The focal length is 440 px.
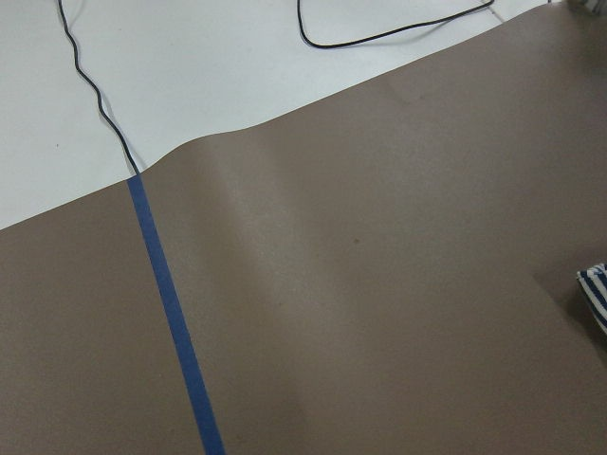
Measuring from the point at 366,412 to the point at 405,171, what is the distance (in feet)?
0.509

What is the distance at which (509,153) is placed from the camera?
0.970 feet

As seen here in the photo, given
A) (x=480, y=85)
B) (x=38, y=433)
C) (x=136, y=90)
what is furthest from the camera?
(x=136, y=90)

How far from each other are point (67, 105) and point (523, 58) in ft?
1.529

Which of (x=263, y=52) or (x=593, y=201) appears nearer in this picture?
(x=593, y=201)

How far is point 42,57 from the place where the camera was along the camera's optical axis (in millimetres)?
543

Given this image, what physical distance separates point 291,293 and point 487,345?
0.114 metres

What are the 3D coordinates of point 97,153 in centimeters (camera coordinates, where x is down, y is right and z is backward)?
(-8.2, -21.9, -46.6)

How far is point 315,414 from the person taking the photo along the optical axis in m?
0.235

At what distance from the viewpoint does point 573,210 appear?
27.3cm

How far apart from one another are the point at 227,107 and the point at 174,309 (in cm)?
27.6

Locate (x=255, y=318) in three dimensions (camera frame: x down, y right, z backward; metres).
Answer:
(0.052, -0.029, -0.262)

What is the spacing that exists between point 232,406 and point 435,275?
5.45 inches

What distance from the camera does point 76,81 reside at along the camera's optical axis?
51.7 cm

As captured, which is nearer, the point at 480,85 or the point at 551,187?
the point at 551,187

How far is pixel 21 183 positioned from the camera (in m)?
0.458

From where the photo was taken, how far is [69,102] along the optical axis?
50.3 cm

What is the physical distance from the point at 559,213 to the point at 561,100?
0.302 feet

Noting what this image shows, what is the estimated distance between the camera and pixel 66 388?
0.256 m

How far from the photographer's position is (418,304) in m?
0.257

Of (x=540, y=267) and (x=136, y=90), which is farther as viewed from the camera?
(x=136, y=90)

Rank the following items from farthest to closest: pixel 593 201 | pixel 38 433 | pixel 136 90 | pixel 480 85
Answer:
pixel 136 90 > pixel 480 85 > pixel 593 201 > pixel 38 433

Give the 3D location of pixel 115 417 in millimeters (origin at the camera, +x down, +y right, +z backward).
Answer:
(105, -105, -245)
